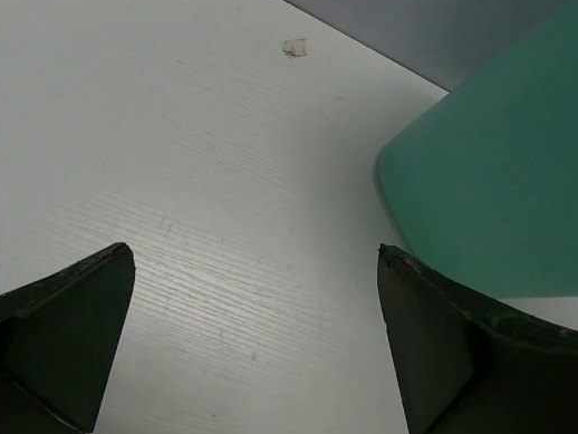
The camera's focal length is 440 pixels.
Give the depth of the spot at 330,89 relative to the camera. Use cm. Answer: Along the camera's viewing axis, the spot at 330,89 is 45.1 centimeters out.
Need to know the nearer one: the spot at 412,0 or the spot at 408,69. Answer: For the spot at 412,0 versus the spot at 408,69, closer to the camera is the spot at 412,0.
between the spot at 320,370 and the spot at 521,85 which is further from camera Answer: Between the spot at 320,370 and the spot at 521,85, the more distant from the lens is the spot at 320,370.
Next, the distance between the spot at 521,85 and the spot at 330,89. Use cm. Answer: From the spot at 521,85 to the spot at 330,89 it is 20.6 centimeters.
